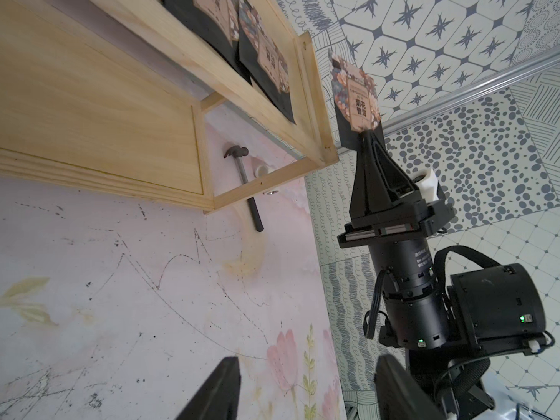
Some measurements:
Would the jaws have to travel up or down in the wrist-cam image to be aimed directly at the black packet located at <201, 15>?
Answer:
up
How far in the gripper's pointing direction does the black packet located at <201, 15> lie beyond the fingertips? (Unit: cm) Number only.
Answer:
13.6
Need to know: does aligning with the black packet located at <201, 15> require a leftward move of the jaws? Return a boolean.
Answer:
true
